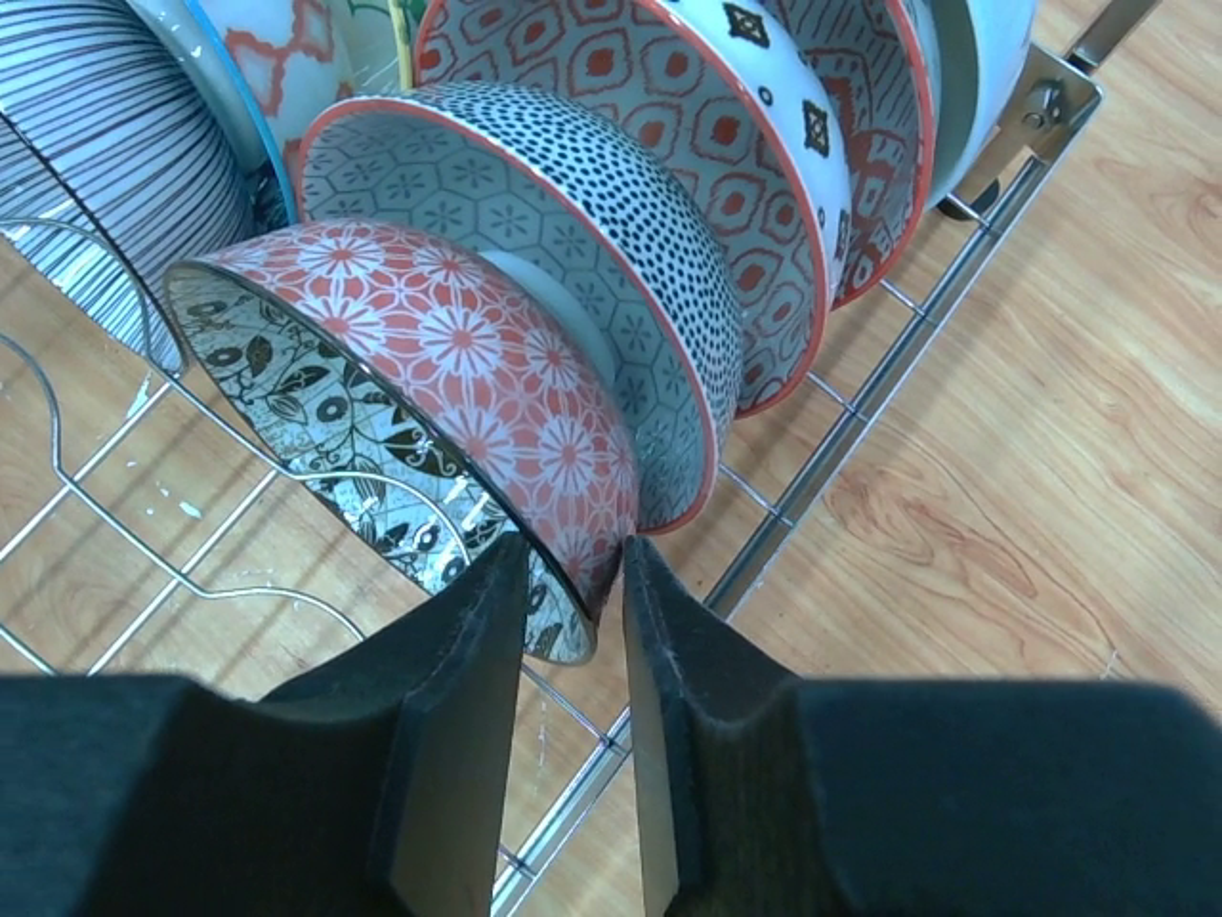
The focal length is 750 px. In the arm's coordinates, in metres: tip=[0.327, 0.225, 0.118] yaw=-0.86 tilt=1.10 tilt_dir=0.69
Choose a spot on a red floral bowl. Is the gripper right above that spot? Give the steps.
Red floral bowl: pixel (478, 362)
Going straight down, the gripper lands at: (573, 551)
Error right in the image: about -0.015 m
Error up in the image: about 0.026 m
Image right, in the arm's axes = (cos(yaw), sin(yaw)) = (cos(-0.86), sin(-0.86)) = (0.652, -0.758)
Image up, in the arm's axes = (-sin(yaw), cos(yaw)) = (0.758, 0.652)
Move = error right * image right + error up * image up = -0.015 * (0.652, -0.758) + 0.026 * (0.758, 0.652) = (0.010, 0.028) m
Target = tip + move = (0.327, 0.225) + (0.010, 0.028) = (0.337, 0.253) m
Length of the move = sqrt(0.010^2 + 0.028^2) = 0.030 m
Lined up (within 0.02 m)? 0.030 >= 0.02, so no
